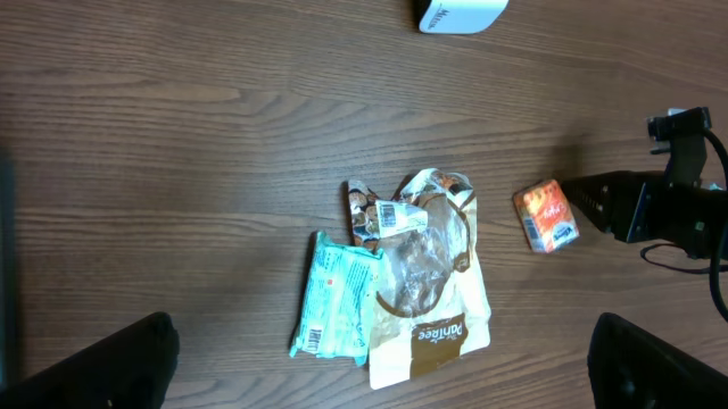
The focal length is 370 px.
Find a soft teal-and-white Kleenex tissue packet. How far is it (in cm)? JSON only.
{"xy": [337, 314], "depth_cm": 36.3}
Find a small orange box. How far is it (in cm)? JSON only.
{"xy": [542, 203], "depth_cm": 42.8}
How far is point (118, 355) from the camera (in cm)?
7.4
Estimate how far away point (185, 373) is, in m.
0.347
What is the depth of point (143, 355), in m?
0.082
